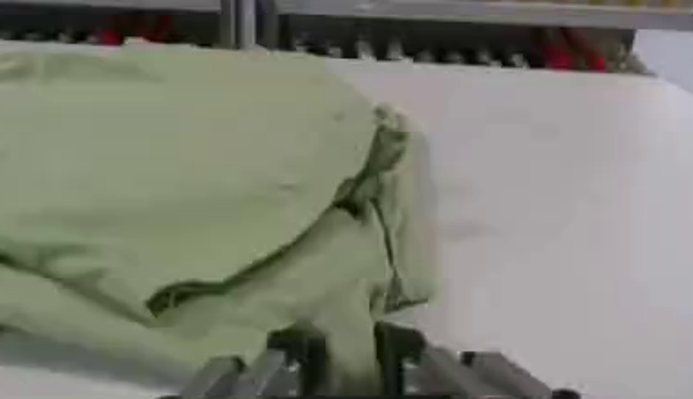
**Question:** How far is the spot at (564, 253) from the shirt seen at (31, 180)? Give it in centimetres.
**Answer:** 29.1 centimetres

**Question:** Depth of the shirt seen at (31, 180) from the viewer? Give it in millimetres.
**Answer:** 338 millimetres

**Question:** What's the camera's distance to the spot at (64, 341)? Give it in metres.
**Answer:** 0.224 metres

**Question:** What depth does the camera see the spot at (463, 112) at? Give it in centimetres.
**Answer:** 47.6 centimetres

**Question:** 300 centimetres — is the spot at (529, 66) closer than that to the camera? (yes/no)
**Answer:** yes

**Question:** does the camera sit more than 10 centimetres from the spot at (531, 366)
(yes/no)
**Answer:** yes

